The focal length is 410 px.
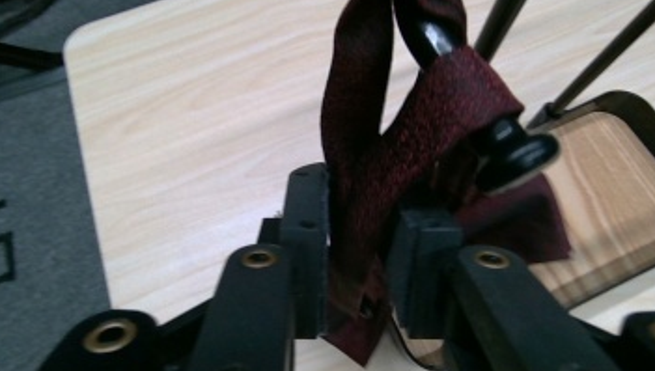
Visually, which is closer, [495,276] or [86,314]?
[495,276]

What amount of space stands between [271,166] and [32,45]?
4.111ft

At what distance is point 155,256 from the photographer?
0.253 meters

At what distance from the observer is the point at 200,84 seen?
0.999 feet

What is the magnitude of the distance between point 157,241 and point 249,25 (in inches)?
7.20

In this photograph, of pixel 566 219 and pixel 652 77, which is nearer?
pixel 566 219

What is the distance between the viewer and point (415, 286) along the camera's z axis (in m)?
0.083

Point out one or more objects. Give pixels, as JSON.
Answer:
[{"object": "bow tie", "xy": [396, 151]}, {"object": "knobbed hook", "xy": [506, 148]}]

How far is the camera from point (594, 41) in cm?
30.4

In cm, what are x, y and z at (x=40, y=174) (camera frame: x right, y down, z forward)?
(-71.1, -2.7, 99.1)

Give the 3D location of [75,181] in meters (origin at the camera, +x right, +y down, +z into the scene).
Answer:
(-0.612, -0.009, 0.975)

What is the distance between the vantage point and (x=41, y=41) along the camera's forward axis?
3.805ft

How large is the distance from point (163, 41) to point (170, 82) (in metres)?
0.042

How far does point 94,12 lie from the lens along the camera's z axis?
1195 mm

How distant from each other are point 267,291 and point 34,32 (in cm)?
146.6

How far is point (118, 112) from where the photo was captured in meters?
0.298

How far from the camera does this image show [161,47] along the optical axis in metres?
0.320

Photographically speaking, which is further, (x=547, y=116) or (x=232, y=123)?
(x=232, y=123)
